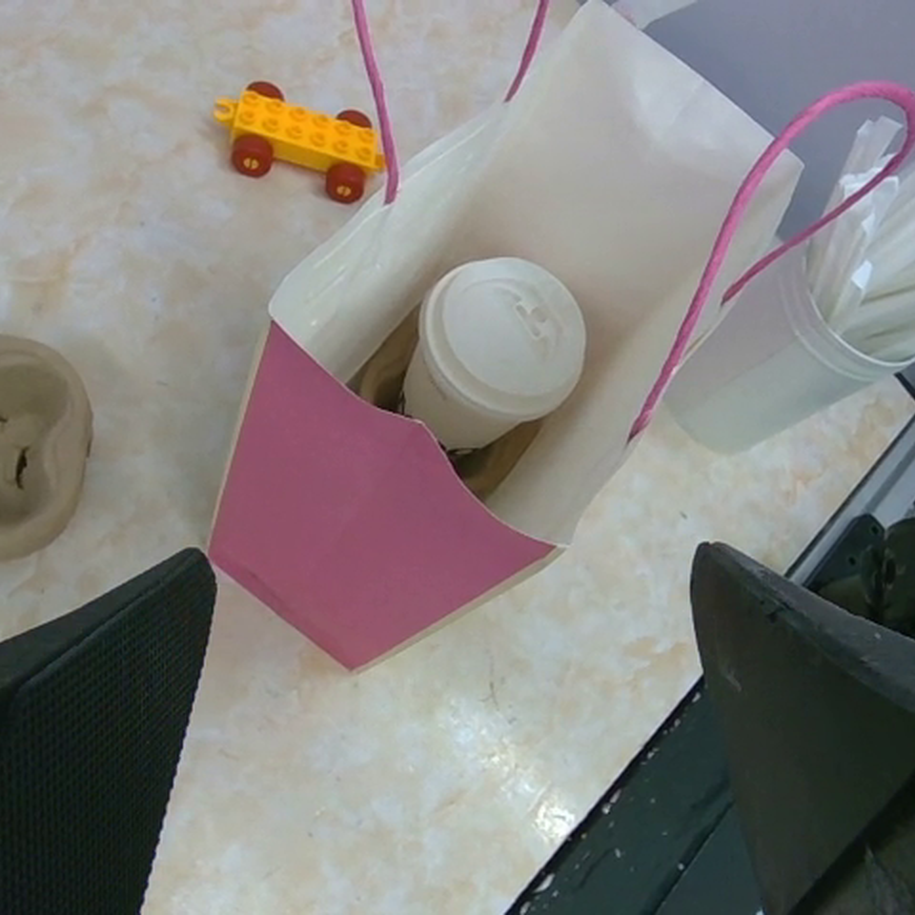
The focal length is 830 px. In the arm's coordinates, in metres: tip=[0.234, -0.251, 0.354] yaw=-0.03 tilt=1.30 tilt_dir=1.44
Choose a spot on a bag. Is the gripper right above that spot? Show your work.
Bag: at (357, 538)
Spot straight below the gripper: (238, 733)
Offset right in the picture ≈ 0.018 m
Offset up in the picture ≈ 0.055 m
Picture right, in the arm's axes = (cos(yaw), sin(yaw)) = (cos(-0.03), sin(-0.03)) = (1.000, -0.030)
Picture up, in the arm's axes = (-sin(yaw), cos(yaw)) = (0.030, 1.000)
Move = offset right · picture right + offset up · picture up = 0.018 · (1.000, -0.030) + 0.055 · (0.030, 1.000) = (0.020, 0.054) m
Goal = tip + move = (0.234, -0.251) + (0.020, 0.054) = (0.254, -0.197) m
Length of the move = √(0.020² + 0.054²) = 0.058 m
Lined up (within 0.02 m)? 0.058 ≥ 0.02, so no
